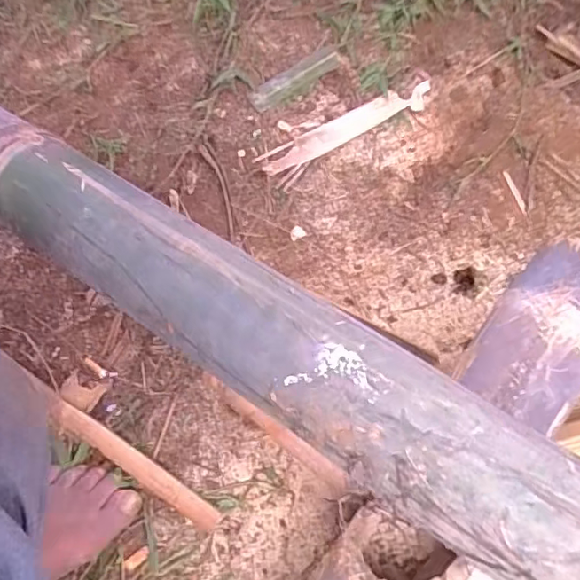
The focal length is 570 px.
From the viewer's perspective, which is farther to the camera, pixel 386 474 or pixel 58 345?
pixel 58 345

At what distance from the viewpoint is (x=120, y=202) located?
41.6 cm

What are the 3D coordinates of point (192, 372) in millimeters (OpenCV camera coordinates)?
(-110, 94, 648)

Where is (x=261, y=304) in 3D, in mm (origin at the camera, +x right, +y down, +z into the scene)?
(-18, 9, 365)

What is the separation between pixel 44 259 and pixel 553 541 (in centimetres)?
63.5

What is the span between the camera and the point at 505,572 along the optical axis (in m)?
0.304

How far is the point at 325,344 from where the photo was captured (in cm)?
34.8

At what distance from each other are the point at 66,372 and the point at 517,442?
0.515m

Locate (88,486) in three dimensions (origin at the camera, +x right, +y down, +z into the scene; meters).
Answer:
(-0.211, 0.205, 0.593)

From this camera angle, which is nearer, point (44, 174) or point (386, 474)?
point (386, 474)

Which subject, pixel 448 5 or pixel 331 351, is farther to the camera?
pixel 448 5

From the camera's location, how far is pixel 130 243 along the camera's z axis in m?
0.400

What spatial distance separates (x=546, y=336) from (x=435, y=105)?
433 millimetres

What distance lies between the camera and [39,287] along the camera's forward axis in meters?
0.701

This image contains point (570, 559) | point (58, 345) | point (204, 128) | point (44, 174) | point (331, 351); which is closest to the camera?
point (570, 559)

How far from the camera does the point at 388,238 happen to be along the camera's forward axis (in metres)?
0.708

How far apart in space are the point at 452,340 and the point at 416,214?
16.9cm

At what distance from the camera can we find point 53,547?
0.564 meters

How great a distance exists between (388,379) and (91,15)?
30.34 inches

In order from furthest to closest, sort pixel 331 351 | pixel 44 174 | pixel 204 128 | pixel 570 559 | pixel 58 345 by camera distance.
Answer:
pixel 204 128, pixel 58 345, pixel 44 174, pixel 331 351, pixel 570 559

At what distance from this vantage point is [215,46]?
0.825 m

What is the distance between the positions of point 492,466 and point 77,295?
538 millimetres

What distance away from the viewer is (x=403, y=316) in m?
0.668
